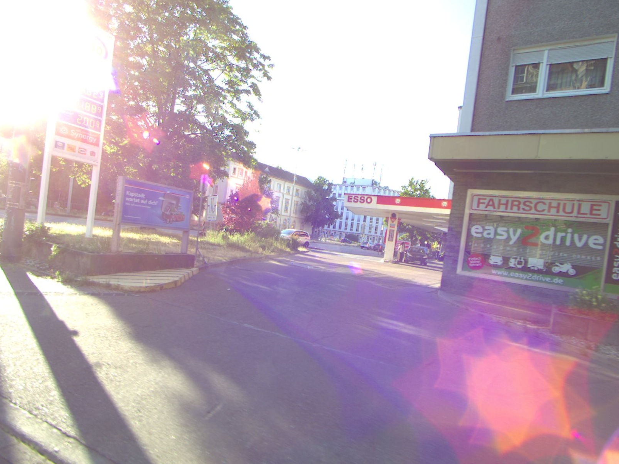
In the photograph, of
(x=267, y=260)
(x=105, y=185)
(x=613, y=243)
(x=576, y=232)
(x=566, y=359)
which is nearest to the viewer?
(x=566, y=359)

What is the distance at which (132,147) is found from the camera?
1884 cm

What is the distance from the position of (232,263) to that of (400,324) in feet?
22.9

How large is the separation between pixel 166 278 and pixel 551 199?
32.0 ft

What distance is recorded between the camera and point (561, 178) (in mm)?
10220

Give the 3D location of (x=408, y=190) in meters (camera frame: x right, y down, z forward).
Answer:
(14.40, -5.82, 56.60)

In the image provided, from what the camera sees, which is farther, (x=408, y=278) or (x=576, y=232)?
(x=408, y=278)

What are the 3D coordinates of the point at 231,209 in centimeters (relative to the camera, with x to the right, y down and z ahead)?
(-466, -126, 2259)

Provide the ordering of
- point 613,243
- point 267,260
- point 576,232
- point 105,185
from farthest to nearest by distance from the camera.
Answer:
point 105,185 → point 267,260 → point 576,232 → point 613,243

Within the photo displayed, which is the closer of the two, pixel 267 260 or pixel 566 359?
pixel 566 359

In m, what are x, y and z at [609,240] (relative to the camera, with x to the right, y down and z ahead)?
(7.25, 0.22, 9.61)

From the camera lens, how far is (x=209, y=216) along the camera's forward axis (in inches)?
1226

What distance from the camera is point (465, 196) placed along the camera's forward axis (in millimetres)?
11347

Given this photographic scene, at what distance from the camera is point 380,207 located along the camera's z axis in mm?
26707

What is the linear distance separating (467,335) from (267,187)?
69277 millimetres

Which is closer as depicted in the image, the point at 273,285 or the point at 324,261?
the point at 273,285

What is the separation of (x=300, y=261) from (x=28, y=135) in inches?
457

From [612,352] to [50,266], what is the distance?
9956mm

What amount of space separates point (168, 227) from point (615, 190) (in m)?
10.7

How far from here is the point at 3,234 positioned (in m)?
8.41

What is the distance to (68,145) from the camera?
12.5 m

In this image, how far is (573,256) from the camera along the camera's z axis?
10200 mm

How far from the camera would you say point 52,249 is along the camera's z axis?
711 cm
